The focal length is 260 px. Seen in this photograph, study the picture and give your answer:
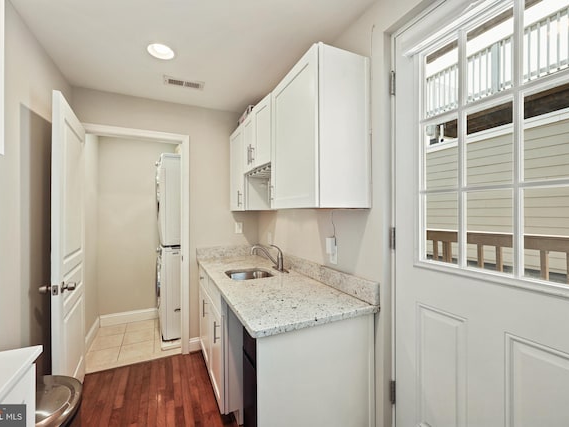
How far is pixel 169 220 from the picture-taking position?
2793mm

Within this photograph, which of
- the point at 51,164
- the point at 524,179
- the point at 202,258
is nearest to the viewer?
the point at 524,179

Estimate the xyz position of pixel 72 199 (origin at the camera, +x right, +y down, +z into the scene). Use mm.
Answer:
(-1437, -95, 1716)

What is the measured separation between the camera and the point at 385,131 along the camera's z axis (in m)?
1.33

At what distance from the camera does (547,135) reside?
85cm

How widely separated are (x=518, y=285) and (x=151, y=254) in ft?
11.7

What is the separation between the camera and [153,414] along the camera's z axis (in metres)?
1.74

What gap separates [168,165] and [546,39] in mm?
2818

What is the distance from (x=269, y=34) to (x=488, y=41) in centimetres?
113

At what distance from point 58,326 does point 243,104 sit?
2.25m

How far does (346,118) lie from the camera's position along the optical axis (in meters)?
1.36

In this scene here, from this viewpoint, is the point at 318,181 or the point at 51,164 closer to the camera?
the point at 318,181

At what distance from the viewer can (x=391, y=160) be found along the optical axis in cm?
133

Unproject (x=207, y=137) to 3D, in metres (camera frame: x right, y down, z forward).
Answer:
(-0.79, -0.78, 2.63)

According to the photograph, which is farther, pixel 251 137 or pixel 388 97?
pixel 251 137

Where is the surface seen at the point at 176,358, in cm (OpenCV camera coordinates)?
(-103, 138, 244)

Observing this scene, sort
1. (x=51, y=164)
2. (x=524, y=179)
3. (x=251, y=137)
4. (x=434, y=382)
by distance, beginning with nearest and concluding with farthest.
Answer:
(x=524, y=179) < (x=434, y=382) < (x=51, y=164) < (x=251, y=137)

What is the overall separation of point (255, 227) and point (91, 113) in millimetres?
1831

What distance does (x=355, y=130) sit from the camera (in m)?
1.38

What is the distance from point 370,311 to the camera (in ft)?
4.38

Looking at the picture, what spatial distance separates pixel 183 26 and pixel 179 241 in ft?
6.63

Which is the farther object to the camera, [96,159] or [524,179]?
[96,159]

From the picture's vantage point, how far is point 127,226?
3258 millimetres
